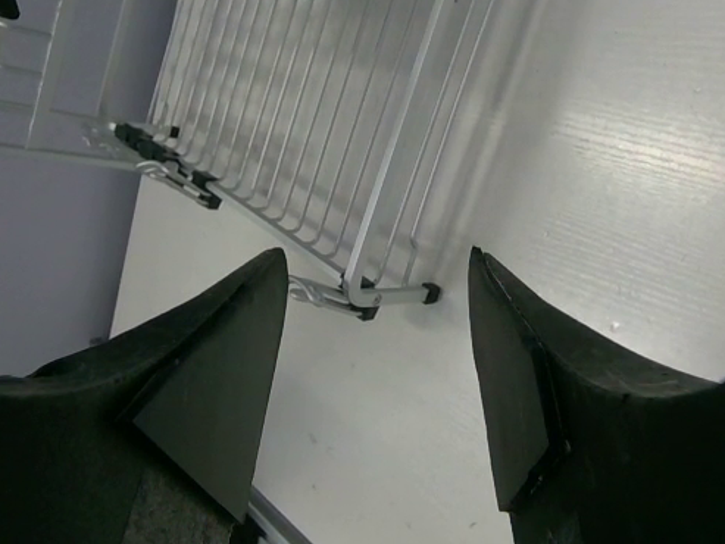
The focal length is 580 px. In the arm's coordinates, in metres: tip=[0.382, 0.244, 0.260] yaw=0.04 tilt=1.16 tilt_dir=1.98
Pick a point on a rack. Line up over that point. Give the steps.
Rack: at (306, 113)
Going straight down, the gripper lands at: (661, 270)
Gap right in the picture ~ -0.304 m
Gap up in the picture ~ 0.148 m
Picture right, in the arm's axes = (cos(yaw), sin(yaw)) = (cos(0.04), sin(0.04)) = (0.999, 0.040)
Picture up, in the arm's axes = (-sin(yaw), cos(yaw)) = (-0.040, 0.999)
Move = gap right * picture right + gap up * picture up = -0.304 * (0.999, 0.040) + 0.148 * (-0.040, 0.999) = (-0.310, 0.136) m
Goal = tip + move = (0.382, 0.244) + (-0.310, 0.136) = (0.072, 0.380) m
Distance to move = sqrt((-0.310)**2 + 0.136**2) = 0.339 m
Lined up already (within 0.02 m)? 0.339 >= 0.02, so no
